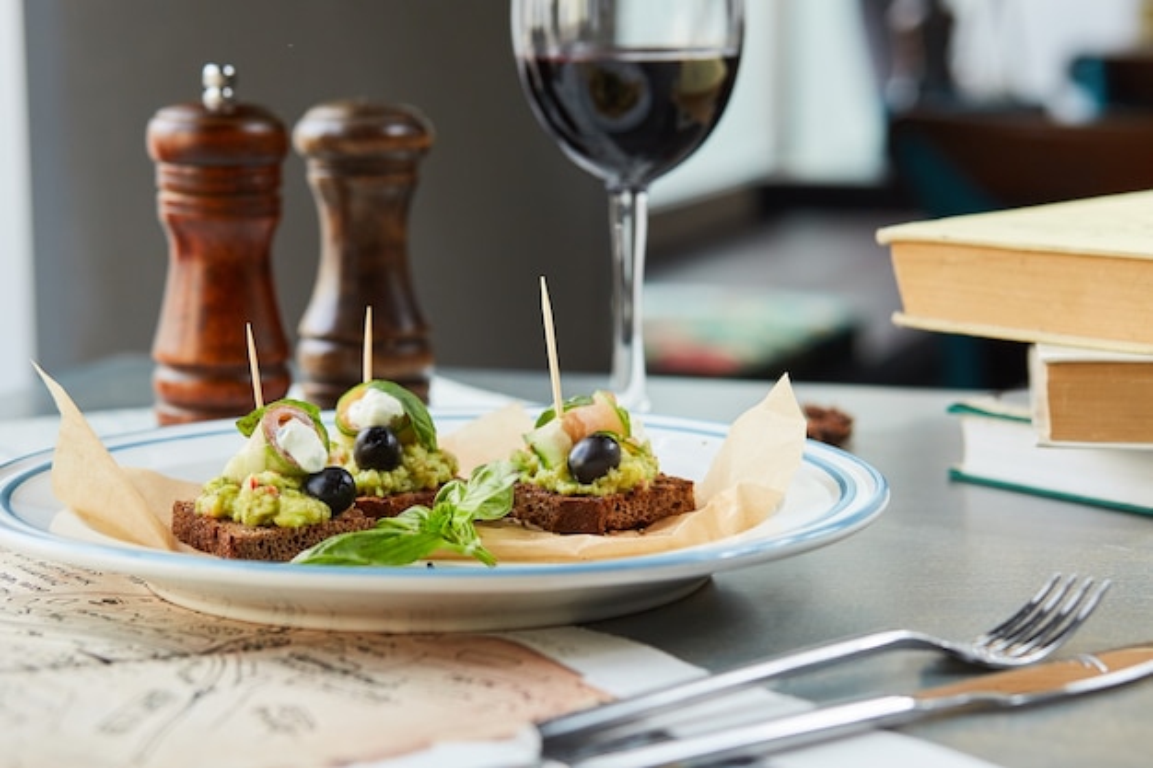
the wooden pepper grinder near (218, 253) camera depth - 1245 mm
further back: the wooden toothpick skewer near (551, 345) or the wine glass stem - the wine glass stem
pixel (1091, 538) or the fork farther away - pixel (1091, 538)
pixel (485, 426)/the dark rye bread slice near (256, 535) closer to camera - the dark rye bread slice near (256, 535)
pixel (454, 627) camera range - 852 mm
